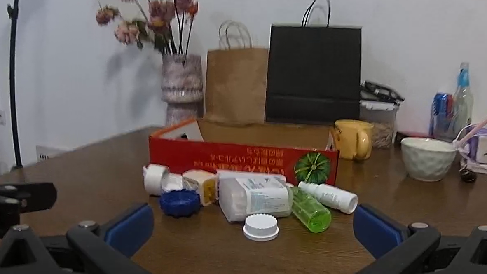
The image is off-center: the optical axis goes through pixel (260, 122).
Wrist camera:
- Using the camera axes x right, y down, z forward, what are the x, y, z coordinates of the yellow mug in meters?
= (0.226, 0.014, 0.671)
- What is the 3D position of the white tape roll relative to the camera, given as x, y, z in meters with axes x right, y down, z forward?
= (-0.145, 0.067, 0.428)
